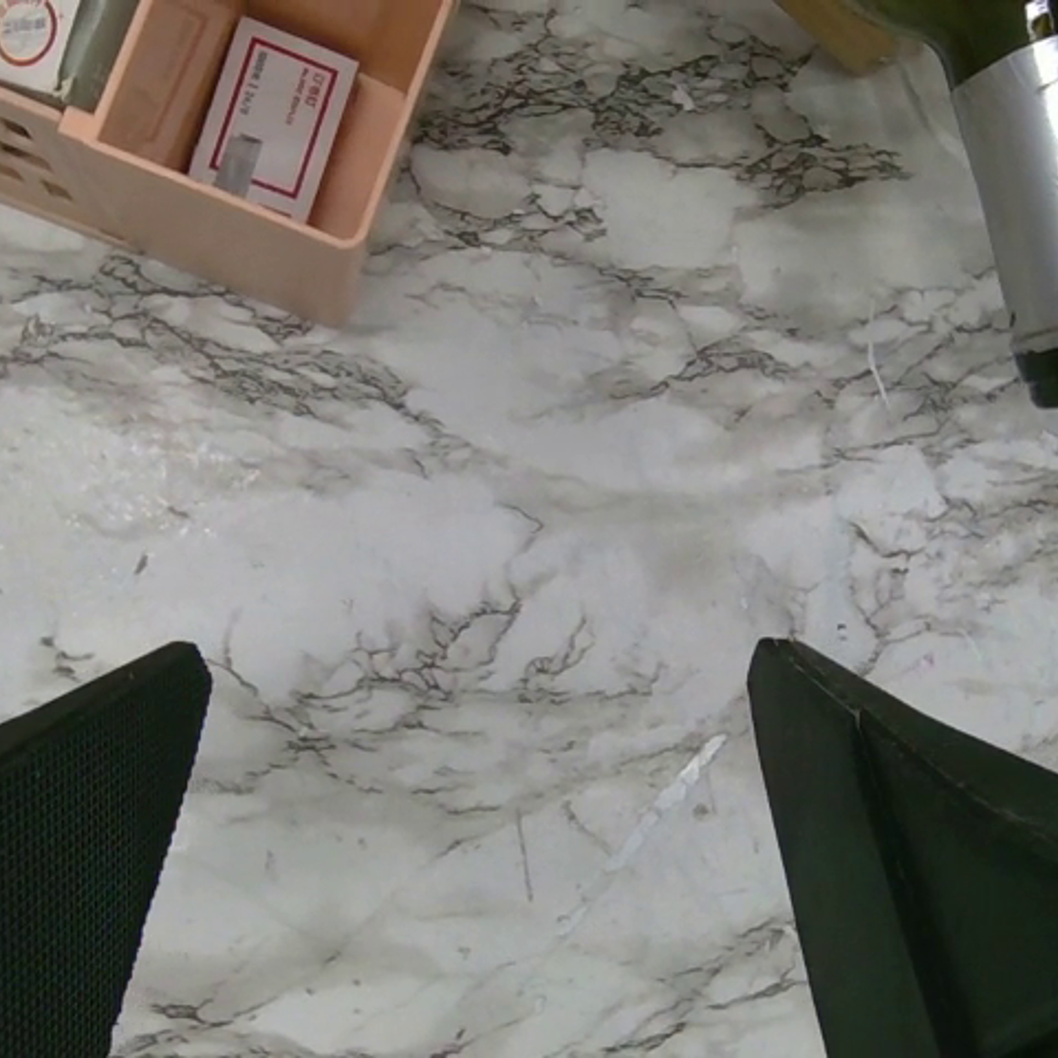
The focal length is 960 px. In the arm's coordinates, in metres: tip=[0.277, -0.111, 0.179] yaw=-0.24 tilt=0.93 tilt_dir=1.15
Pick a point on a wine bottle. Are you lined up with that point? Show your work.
Wine bottle: at (1030, 56)
Where the gripper would land, going straight down: (380, 617)
Offset right in the picture ≈ 0.108 m
Offset up in the picture ≈ 0.112 m
Picture right, in the arm's axes = (cos(yaw), sin(yaw)) = (cos(-0.24), sin(-0.24)) = (0.971, -0.238)
Picture up, in the arm's axes = (-sin(yaw), cos(yaw)) = (0.238, 0.971)
Move = offset right · picture right + offset up · picture up = 0.108 · (0.971, -0.238) + 0.112 · (0.238, 0.971) = (0.132, 0.083) m
Goal = tip + move = (0.277, -0.111) + (0.132, 0.083) = (0.409, -0.028) m
Distance to move = √(0.132² + 0.083²) = 0.156 m
Lined up (within 0.02 m)? 0.156 ≥ 0.02, so no
